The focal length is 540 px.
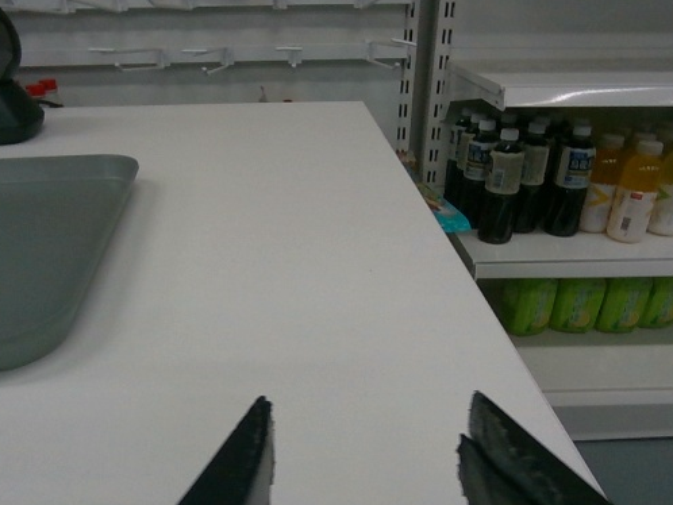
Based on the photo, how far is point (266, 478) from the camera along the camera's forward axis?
0.331 feet

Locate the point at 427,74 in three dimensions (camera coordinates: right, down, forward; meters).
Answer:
(0.213, -0.415, 1.302)

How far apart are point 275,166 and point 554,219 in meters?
0.848

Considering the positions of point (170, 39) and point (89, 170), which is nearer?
point (89, 170)

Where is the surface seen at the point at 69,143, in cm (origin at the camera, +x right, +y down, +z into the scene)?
(-27.8, -11.4, 55.9)

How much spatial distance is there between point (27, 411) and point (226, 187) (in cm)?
26.8

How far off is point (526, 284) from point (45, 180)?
1.073m

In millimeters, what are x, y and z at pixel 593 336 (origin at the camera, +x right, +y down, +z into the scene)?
(627, 207, 1327)

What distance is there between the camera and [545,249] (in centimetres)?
112.2

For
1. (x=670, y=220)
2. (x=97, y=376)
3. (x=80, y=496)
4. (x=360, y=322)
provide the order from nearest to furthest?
(x=80, y=496), (x=97, y=376), (x=360, y=322), (x=670, y=220)

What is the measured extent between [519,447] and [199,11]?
1.248 m

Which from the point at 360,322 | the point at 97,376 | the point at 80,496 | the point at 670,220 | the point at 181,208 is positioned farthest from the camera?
the point at 670,220

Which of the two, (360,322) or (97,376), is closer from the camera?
(97,376)

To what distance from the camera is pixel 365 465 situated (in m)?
0.184

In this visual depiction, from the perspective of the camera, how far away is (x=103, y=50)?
3.859 feet

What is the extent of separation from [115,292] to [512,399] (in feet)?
0.681

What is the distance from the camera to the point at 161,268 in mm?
316

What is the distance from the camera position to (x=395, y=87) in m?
1.294

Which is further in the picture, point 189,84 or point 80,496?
point 189,84

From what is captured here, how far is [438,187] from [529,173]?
11.08 inches

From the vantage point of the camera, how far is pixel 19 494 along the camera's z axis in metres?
0.170

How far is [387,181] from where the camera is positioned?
0.456 metres

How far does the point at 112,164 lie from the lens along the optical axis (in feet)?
1.430
